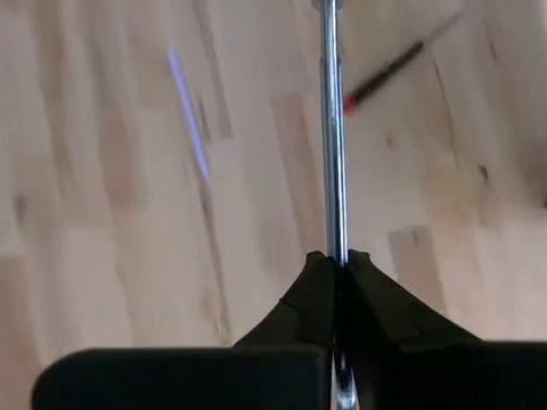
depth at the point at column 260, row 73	37.9 centimetres.
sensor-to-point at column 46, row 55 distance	38.8 centimetres.
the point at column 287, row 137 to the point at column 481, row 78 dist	21.4 centimetres.
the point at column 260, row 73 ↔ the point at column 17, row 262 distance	30.1 centimetres.
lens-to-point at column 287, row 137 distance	37.4 centimetres.
